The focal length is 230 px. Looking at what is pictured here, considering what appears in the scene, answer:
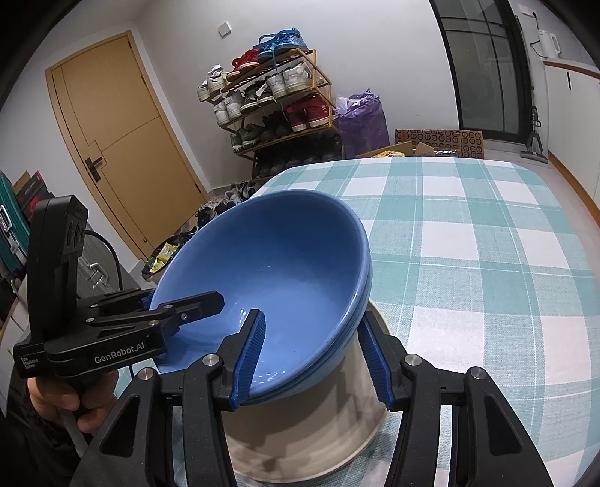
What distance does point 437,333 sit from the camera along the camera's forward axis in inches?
7.27

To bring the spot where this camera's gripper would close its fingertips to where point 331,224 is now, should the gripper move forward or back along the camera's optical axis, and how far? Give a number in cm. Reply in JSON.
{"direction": "forward", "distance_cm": 3.9}

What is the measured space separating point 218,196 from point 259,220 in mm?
2186

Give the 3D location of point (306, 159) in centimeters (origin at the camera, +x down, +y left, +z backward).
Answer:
(-55.3, 2.4, -118.5)

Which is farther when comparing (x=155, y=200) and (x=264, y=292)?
(x=155, y=200)

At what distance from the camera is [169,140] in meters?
1.583

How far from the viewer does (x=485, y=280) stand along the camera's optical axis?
0.660 feet

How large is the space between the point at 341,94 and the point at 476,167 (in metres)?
0.971

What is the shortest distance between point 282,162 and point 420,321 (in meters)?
1.277

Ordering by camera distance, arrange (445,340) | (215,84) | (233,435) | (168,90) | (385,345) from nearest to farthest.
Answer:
(385,345)
(233,435)
(445,340)
(215,84)
(168,90)

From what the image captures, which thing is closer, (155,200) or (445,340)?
(445,340)

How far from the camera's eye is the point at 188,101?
4.557ft

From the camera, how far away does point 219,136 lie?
1600mm

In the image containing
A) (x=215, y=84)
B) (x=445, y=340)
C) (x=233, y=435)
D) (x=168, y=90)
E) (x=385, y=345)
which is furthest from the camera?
(x=168, y=90)

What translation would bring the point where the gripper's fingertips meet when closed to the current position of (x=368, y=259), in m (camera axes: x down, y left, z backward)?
(-0.036, -0.028, 0.017)

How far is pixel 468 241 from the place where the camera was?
0.246 meters

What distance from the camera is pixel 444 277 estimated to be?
8.85 inches

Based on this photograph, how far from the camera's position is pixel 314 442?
133mm

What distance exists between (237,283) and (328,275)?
9.1cm

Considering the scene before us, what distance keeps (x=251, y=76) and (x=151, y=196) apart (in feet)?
4.188

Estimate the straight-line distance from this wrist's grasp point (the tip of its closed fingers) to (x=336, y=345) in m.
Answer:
0.039

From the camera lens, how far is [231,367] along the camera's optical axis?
73mm

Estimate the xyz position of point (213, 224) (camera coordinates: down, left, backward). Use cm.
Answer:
(-3.3, 9.2, -20.2)

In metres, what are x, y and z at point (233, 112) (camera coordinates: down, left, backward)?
(-0.798, 0.419, -1.015)

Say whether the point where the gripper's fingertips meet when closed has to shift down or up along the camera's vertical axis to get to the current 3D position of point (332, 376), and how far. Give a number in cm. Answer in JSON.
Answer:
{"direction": "down", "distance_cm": 6.0}

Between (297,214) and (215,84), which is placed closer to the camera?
(297,214)

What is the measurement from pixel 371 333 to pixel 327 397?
0.101 m
